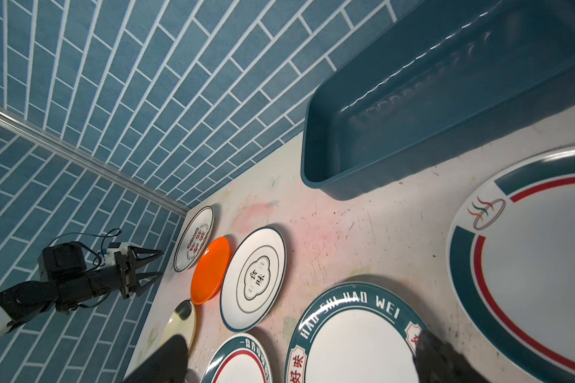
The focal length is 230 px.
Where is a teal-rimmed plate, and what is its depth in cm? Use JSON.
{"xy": [536, 235], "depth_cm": 20.2}
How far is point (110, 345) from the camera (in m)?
0.690
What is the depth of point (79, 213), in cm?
72.5
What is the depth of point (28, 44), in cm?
49.7
